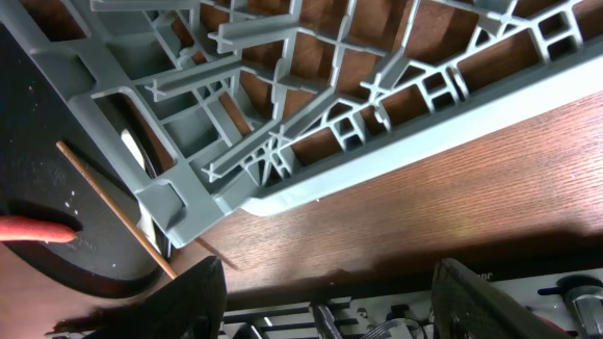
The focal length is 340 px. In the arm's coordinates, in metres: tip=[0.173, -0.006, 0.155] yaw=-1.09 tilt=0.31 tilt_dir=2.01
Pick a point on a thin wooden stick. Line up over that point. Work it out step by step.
Thin wooden stick: pixel (60, 145)
Going straight down, the gripper lands at: (401, 112)
Gap right in the picture ≈ -0.366 m
Gap up in the picture ≈ -0.076 m
Picture right, in the arm's axes = (cos(yaw), sin(yaw)) = (cos(-1.09), sin(-1.09)) = (0.462, -0.887)
Picture up, in the arm's axes = (-sin(yaw), cos(yaw)) = (0.887, 0.462)
Move = gap right × picture right + gap up × picture up = -0.366 × (0.462, -0.887) + (-0.076) × (0.887, 0.462) = (-0.237, 0.290) m
New position = tip + move = (0.173, -0.006) + (-0.237, 0.290) = (-0.064, 0.284) m
Distance to move = √((-0.237)² + 0.290²) = 0.375 m
Lined up to begin with (within 0.02 m)? 0.375 ≥ 0.02, so no
